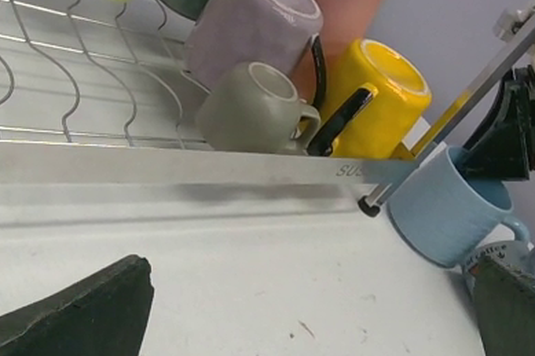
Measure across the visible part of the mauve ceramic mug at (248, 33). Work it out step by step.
Actual size ≈ 7.9 cm
Edge pixels: (208, 5), (295, 65)
Size in the image = √((295 - 208)² + (65 - 5)²) = 106 px
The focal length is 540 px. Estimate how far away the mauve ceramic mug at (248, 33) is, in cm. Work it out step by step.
Depth = focal length · actual size / size in the image = 540 · 7.9 / 106 = 40.2 cm
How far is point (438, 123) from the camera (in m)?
0.48
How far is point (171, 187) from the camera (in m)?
0.39
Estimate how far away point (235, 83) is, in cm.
35.6
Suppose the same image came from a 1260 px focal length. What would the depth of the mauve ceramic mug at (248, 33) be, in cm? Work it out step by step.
Depth = focal length · actual size / size in the image = 1260 · 7.9 / 106 = 93.9 cm
